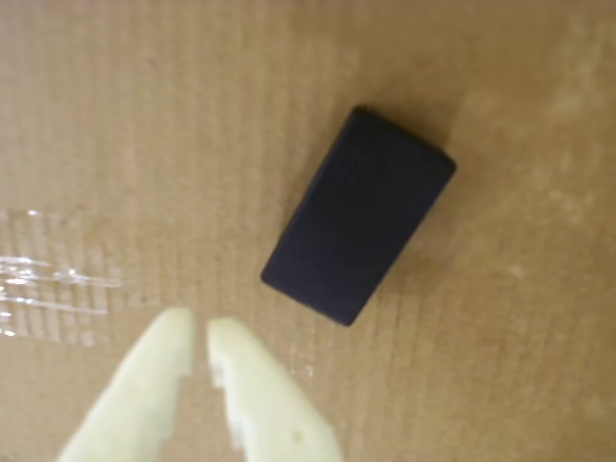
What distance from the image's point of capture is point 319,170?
0.541ft

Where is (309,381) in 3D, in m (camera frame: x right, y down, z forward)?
(0.001, 0.037, 0.191)

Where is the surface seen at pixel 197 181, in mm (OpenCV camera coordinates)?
(-23, -10, 180)

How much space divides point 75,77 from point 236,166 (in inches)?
1.55

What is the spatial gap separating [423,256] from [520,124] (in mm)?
35

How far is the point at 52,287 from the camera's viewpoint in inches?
7.38

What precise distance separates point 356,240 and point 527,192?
0.040m

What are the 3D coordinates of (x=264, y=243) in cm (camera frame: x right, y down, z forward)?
(-0.9, 0.4, 18.2)

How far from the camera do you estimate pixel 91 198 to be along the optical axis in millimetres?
182

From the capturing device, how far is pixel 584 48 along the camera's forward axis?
16.6 centimetres

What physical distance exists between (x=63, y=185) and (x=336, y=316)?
0.221 ft

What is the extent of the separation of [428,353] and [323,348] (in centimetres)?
2.4

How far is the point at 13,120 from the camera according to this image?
18.1 cm

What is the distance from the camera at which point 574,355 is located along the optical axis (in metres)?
0.183

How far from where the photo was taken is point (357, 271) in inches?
6.57

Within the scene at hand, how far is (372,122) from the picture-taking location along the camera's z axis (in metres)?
0.160

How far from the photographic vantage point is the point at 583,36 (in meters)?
0.166

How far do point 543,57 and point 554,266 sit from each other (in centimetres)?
4.5
